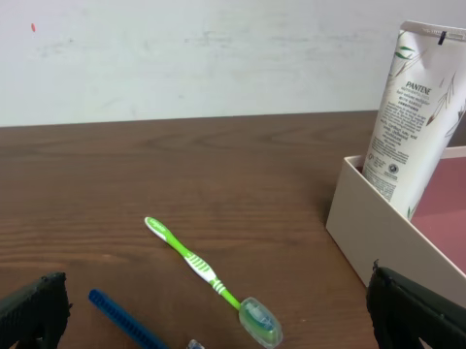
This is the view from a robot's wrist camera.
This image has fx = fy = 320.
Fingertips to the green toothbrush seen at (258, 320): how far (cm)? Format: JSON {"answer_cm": 16.4}
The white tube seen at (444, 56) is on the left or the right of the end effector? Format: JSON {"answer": "right"}
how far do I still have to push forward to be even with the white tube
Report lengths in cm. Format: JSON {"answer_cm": 15.1}
